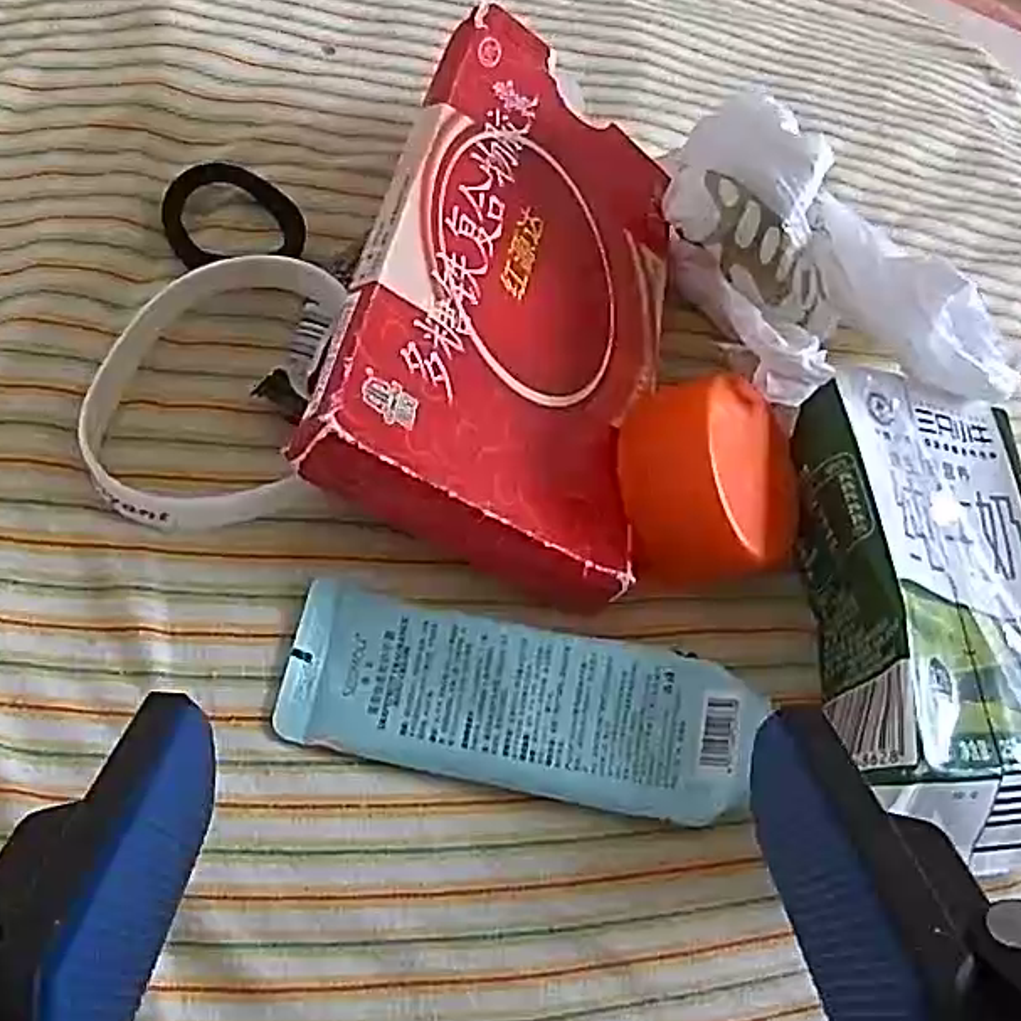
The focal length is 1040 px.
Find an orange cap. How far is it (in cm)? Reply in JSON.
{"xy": [708, 488], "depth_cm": 21.2}
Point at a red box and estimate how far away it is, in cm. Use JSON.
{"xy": [493, 343], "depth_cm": 22.0}
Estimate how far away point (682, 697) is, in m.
0.210
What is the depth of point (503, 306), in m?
0.225
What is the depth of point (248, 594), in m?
0.211
